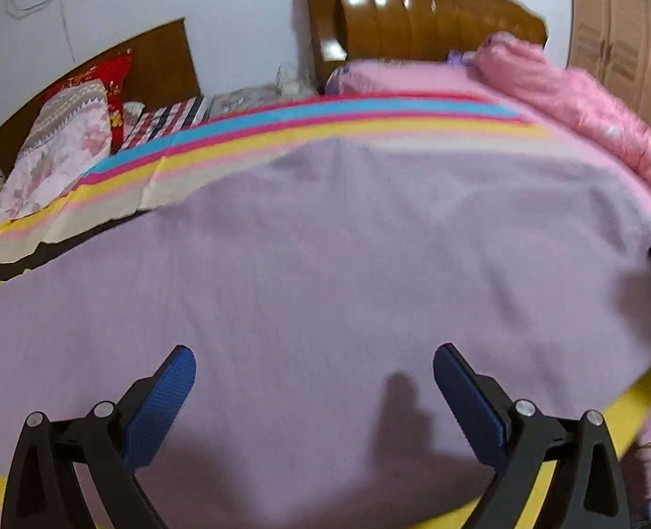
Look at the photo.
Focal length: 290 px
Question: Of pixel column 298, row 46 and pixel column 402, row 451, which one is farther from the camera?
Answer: pixel column 298, row 46

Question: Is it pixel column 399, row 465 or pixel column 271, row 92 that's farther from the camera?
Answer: pixel column 271, row 92

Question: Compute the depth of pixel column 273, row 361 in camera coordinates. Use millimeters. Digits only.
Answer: 154

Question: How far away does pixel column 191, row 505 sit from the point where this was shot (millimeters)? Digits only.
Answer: 94

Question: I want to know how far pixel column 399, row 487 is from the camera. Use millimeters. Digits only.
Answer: 102

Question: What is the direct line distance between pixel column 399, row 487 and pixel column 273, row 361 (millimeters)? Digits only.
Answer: 95

